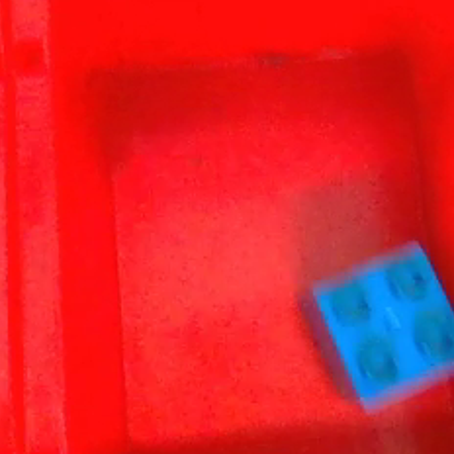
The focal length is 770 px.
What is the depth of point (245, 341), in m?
0.235
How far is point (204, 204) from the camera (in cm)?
24.3
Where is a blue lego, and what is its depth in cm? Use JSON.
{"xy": [386, 323], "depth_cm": 19.9}
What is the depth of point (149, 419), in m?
0.230
